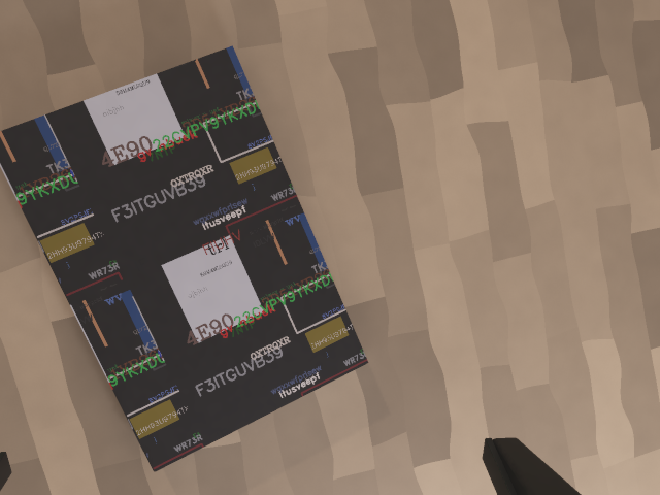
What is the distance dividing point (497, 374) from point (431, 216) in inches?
5.27

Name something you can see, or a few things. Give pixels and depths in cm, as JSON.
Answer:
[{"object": "book", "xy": [182, 253], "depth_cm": 33.7}]

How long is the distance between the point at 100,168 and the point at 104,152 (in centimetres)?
1.0

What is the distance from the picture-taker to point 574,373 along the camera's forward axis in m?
0.436

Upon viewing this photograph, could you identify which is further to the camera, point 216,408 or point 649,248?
point 649,248

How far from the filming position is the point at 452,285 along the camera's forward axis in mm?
407

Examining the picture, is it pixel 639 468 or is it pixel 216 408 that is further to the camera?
pixel 639 468

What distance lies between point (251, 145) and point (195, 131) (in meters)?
0.035

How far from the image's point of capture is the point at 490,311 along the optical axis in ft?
1.363

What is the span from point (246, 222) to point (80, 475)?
0.197 m

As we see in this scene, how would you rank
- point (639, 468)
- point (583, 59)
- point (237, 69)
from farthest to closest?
point (639, 468) > point (583, 59) > point (237, 69)

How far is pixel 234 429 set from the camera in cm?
34.9

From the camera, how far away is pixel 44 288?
1.117 feet

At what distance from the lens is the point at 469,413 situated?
0.415m

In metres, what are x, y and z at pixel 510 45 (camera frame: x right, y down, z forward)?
(0.136, -0.151, 0.410)

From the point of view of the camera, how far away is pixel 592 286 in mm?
436

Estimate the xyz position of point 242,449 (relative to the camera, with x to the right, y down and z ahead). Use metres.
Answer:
(-0.060, 0.139, 0.375)

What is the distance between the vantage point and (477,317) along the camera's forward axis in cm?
41.3
